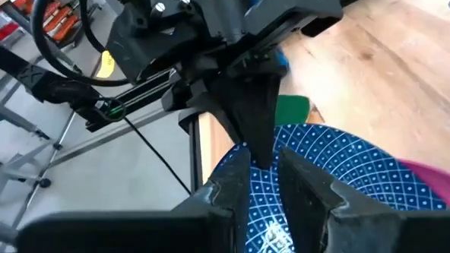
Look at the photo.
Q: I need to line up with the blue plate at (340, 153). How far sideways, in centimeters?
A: Roughly 7.8 centimeters right.
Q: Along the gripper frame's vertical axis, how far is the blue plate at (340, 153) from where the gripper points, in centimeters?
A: Move 5.6 centimeters down.
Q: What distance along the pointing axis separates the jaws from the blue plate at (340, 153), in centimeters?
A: About 10.3 centimeters along the axis.
